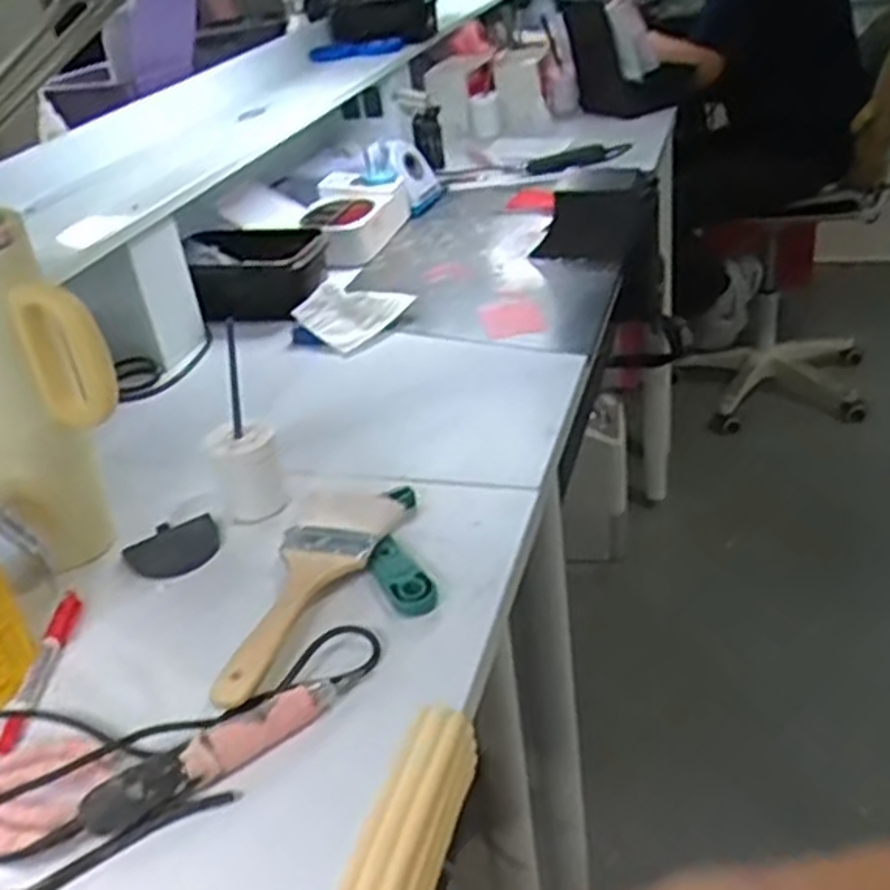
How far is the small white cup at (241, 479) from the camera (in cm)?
71.9
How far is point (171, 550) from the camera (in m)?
0.706
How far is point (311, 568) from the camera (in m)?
0.620
